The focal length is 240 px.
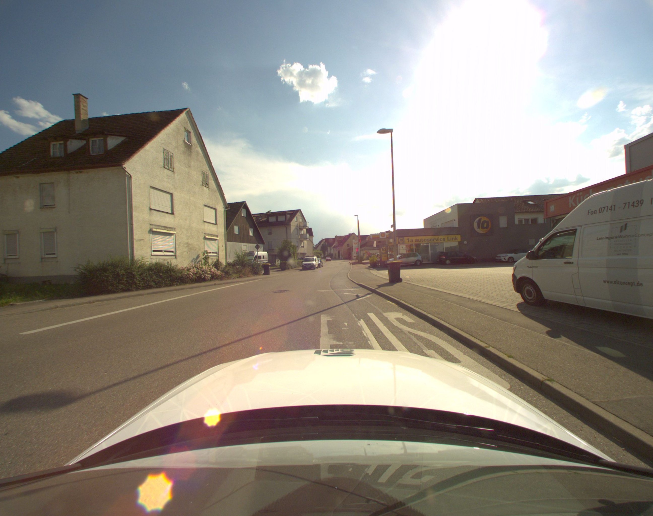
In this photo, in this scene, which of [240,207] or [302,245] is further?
[302,245]

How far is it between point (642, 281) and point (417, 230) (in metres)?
26.2

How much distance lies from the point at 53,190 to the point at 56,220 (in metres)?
1.73

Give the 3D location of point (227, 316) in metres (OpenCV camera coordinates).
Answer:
(-2.74, 1.57, 6.47)

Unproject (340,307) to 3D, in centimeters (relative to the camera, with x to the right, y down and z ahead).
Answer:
(29, 149, 730)

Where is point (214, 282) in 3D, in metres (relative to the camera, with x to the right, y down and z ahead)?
(-7.68, 1.68, 16.06)

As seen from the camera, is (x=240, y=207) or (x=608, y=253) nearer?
(x=608, y=253)

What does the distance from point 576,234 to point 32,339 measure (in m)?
11.2

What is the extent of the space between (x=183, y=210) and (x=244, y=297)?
11.9 metres

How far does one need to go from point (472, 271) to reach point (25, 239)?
26.1 metres

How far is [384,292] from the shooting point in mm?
9109

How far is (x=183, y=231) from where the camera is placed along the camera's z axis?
17.6m

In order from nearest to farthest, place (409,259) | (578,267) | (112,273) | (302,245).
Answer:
(578,267) < (112,273) < (409,259) < (302,245)

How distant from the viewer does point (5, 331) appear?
5623 millimetres

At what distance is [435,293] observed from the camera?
8190 millimetres

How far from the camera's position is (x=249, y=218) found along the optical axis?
3822 cm

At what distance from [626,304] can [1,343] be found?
37.2ft

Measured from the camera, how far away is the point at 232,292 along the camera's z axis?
11.2 meters

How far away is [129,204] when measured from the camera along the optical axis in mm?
13479

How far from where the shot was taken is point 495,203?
28583mm

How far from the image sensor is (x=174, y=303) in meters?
8.75

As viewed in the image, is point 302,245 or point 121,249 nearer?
point 121,249

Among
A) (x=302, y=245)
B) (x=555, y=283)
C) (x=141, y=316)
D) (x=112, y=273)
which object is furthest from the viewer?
(x=302, y=245)
